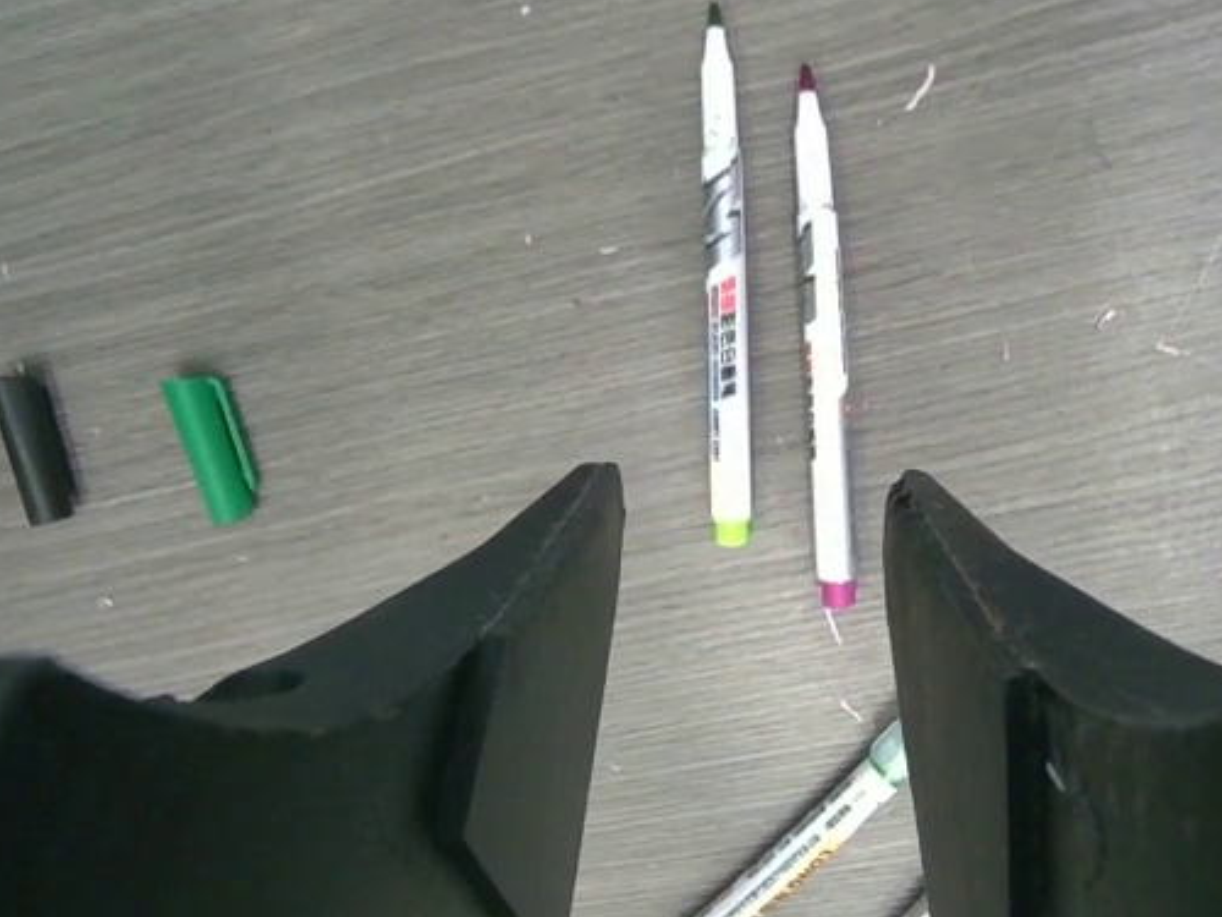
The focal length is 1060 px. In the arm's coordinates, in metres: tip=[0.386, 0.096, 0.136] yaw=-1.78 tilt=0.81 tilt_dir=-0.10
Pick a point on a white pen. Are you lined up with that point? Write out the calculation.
White pen: at (717, 72)
Going straight down, the gripper lands at: (808, 406)
Error right in the image ≈ -0.022 m
Error up in the image ≈ 0.082 m
Image right, in the arm's axes = (cos(yaw), sin(yaw)) = (cos(-1.78), sin(-1.78)) = (-0.208, -0.978)
Image up, in the arm's axes = (-sin(yaw), cos(yaw)) = (0.978, -0.208)
Move = error right × image right + error up × image up = -0.022 × (-0.208, -0.978) + 0.082 × (0.978, -0.208) = (0.085, 0.004) m
Goal = tip + move = (0.386, 0.096) + (0.085, 0.004) = (0.471, 0.100) m
Length of the move = √(0.085² + 0.004²) = 0.085 m
Lined up (within 0.02 m)? 0.085 ≥ 0.02, so no
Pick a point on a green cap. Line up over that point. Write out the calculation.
Green cap: at (199, 399)
Going straight down, the gripper lands at: (808, 406)
Error right in the image ≈ -0.162 m
Error up in the image ≈ 0.000 m
Image right, in the arm's axes = (cos(yaw), sin(yaw)) = (cos(-1.78), sin(-1.78)) = (-0.208, -0.978)
Image up, in the arm's axes = (-sin(yaw), cos(yaw)) = (0.978, -0.208)
Move = error right × image right + error up × image up = -0.162 × (-0.208, -0.978) + 0.000 × (0.978, -0.208) = (0.034, 0.158) m
Goal = tip + move = (0.386, 0.096) + (0.034, 0.158) = (0.420, 0.254) m
Length of the move = √(0.034² + 0.158²) = 0.162 m
Lined up to begin with (within 0.02 m)? 0.162 ≥ 0.02, so no
